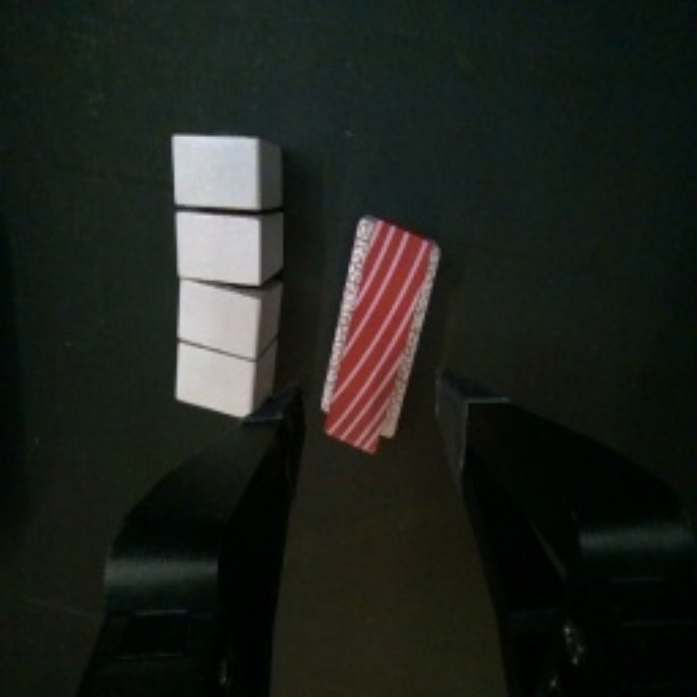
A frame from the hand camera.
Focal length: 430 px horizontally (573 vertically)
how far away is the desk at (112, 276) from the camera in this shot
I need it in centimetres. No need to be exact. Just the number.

24

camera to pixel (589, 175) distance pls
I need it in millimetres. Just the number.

194

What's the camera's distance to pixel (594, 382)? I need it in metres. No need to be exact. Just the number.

0.21

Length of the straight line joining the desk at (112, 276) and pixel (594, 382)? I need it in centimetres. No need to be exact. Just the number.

26

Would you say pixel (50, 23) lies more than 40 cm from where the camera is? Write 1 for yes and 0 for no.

0

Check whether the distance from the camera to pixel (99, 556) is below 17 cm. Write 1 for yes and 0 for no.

0

